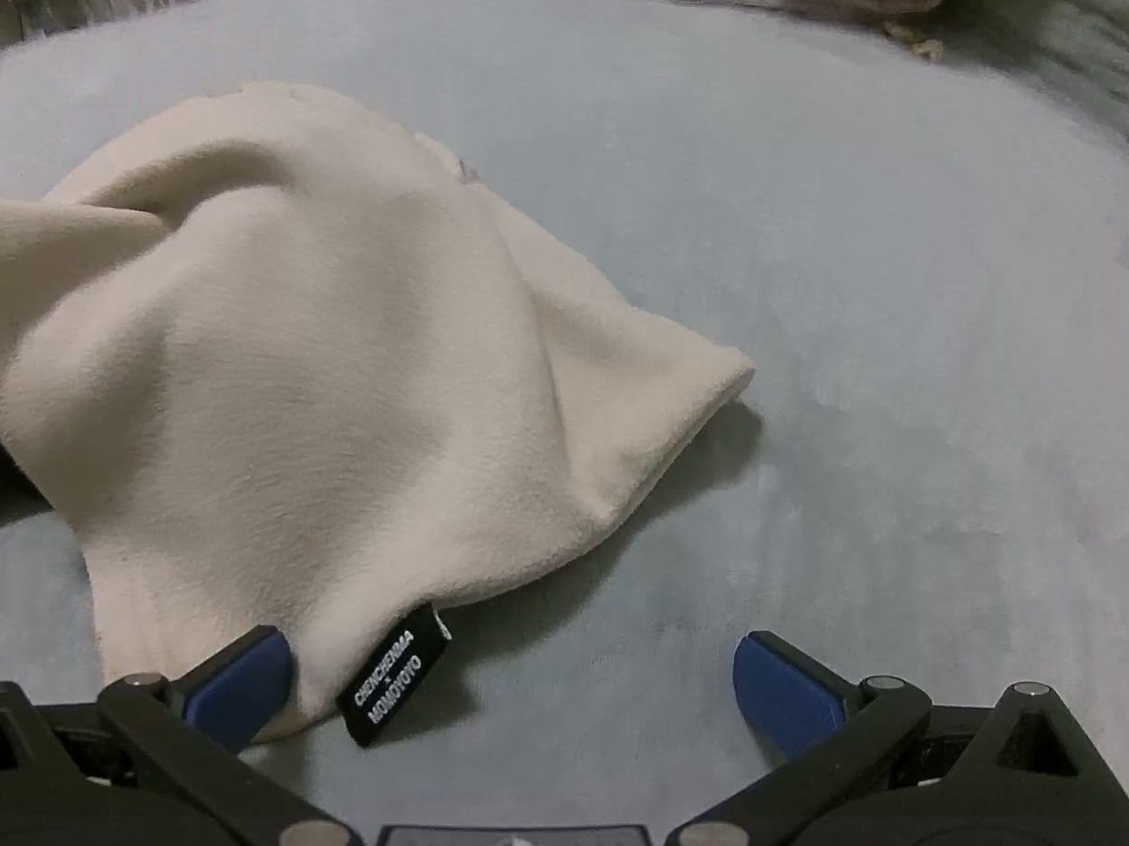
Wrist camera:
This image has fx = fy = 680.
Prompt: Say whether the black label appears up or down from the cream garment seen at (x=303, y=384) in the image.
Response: Down

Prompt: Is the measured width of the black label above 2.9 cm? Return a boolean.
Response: False

